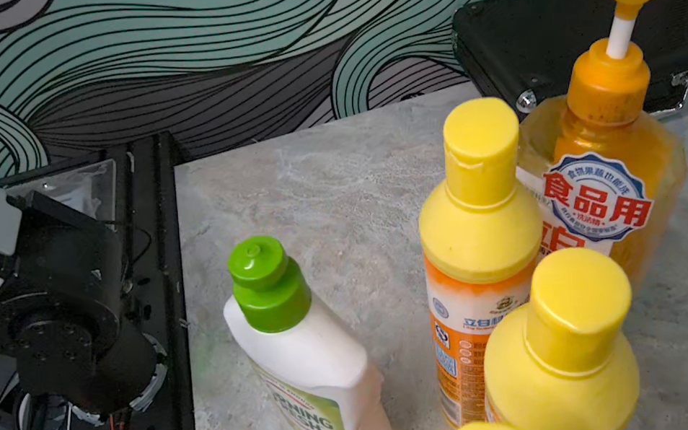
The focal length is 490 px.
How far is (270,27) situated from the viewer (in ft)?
1.955

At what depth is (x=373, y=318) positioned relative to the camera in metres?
0.415

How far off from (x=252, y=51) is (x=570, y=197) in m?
0.461

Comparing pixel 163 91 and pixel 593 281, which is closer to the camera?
pixel 593 281

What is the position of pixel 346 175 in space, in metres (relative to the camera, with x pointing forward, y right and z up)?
(0.544, 0.008, 0.038)

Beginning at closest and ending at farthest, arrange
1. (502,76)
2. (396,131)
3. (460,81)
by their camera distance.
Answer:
1. (502,76)
2. (396,131)
3. (460,81)

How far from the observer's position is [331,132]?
601 millimetres

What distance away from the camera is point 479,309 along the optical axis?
8.10 inches

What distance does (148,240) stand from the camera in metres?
0.521

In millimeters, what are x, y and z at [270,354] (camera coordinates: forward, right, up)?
(230, -32, -61)

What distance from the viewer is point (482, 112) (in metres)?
0.177

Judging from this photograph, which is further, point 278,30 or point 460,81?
point 460,81

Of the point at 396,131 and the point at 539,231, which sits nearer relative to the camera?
the point at 539,231

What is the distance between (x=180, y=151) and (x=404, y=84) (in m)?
0.292

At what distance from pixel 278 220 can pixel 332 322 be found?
29.3cm

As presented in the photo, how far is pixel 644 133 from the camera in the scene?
22.1 centimetres

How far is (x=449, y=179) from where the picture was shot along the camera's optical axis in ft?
0.610

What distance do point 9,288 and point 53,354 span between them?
0.160ft

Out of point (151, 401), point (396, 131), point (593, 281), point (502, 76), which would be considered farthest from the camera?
point (396, 131)

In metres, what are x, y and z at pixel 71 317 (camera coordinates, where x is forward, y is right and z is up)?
(0.313, -0.153, -0.058)

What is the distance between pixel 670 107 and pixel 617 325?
1.677 feet

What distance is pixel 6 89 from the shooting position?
589 millimetres

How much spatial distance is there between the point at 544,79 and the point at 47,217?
0.433 meters
